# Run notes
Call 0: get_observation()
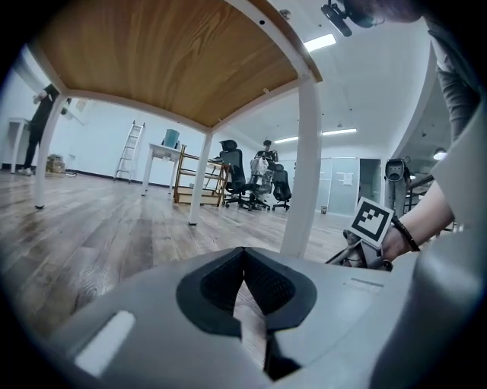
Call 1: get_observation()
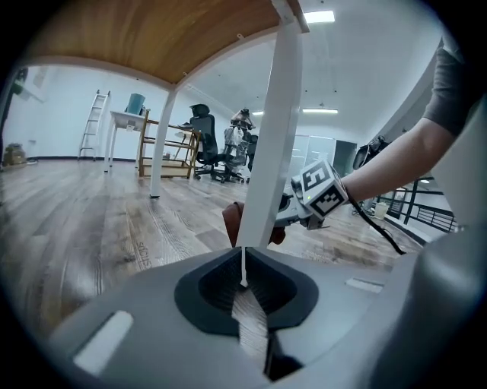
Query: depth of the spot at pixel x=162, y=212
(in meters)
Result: 0.48
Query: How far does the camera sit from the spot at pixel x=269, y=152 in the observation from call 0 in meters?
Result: 2.29
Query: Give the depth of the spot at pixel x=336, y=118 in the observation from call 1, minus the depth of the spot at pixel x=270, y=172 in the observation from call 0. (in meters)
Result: 1.18
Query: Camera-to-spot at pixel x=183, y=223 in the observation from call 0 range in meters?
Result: 0.75
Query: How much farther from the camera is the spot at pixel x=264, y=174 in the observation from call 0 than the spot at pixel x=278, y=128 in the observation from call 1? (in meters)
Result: 2.07
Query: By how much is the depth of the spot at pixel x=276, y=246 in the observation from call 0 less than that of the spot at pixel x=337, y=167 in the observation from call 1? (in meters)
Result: 3.12
